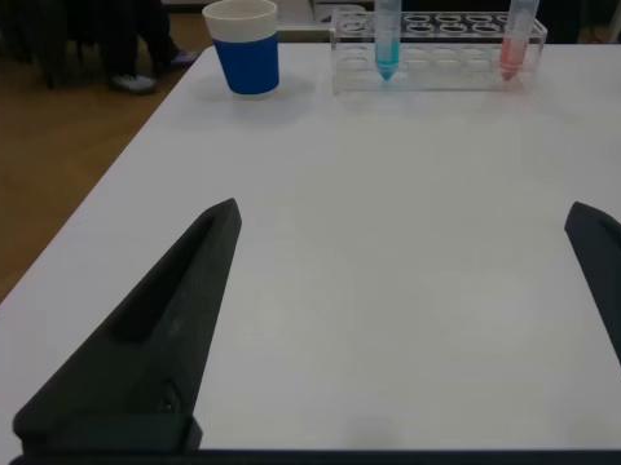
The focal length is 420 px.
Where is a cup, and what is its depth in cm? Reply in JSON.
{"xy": [241, 20], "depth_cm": 41.1}
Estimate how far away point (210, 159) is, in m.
0.39
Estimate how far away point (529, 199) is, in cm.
35.0
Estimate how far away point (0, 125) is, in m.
1.84
